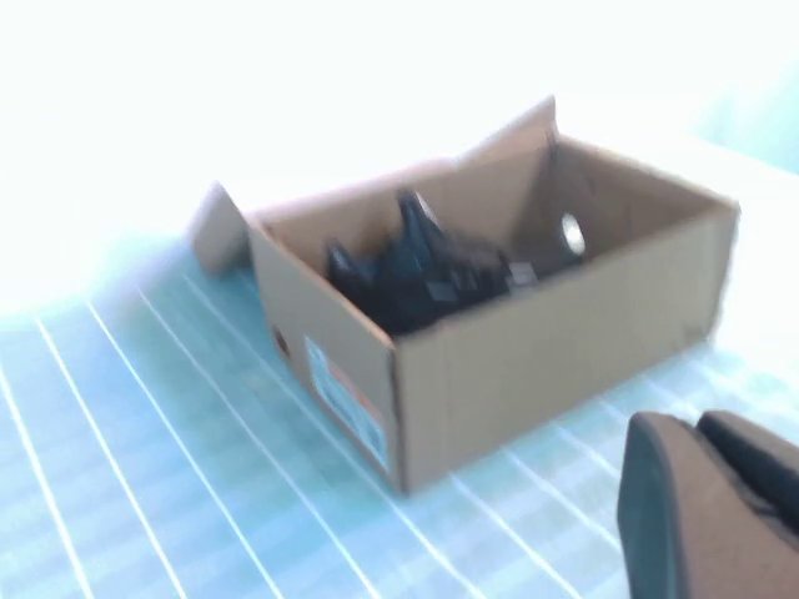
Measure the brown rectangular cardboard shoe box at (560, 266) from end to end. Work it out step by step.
True size ≈ 37.2 cm
Edge pixels: (290, 366), (735, 203)
Apparent size = √((735 - 290)² + (366 - 203)²) = 474 px
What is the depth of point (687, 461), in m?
0.092
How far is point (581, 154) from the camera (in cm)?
71.1
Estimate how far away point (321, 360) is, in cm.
56.9
